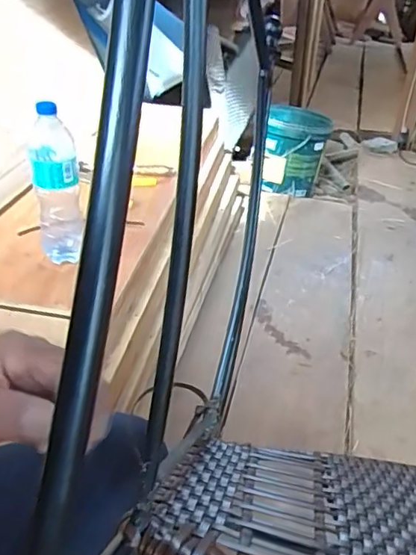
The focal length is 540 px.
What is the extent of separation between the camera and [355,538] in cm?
31.6

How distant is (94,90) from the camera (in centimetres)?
152.1

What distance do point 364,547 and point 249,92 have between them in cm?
219.1

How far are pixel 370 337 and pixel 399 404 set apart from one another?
0.684ft

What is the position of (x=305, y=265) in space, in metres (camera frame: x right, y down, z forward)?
(0.310, -0.033, 1.692)

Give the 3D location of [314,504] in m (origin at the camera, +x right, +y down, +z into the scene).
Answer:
(0.076, 0.162, 0.363)

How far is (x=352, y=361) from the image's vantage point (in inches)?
50.64

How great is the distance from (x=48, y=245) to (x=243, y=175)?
1.26 m

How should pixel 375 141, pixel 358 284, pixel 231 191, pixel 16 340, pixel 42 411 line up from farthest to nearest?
pixel 375 141, pixel 231 191, pixel 358 284, pixel 16 340, pixel 42 411

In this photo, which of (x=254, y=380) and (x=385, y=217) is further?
(x=385, y=217)

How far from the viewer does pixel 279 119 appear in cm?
214.2

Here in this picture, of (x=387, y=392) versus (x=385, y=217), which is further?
(x=385, y=217)

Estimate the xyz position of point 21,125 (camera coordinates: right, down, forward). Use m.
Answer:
(-0.406, -0.327, 1.267)

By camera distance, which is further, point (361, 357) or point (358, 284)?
point (358, 284)

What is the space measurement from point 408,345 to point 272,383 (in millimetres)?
374

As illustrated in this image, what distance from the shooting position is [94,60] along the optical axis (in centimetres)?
157.8

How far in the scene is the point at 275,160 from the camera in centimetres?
214.6

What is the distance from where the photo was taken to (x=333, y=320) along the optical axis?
1.43m

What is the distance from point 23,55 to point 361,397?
1082mm

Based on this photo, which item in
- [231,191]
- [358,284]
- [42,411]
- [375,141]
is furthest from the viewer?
[375,141]

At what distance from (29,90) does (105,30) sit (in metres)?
0.47

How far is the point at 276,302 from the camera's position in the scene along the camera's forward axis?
1505 millimetres

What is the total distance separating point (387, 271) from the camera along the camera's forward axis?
1745 mm
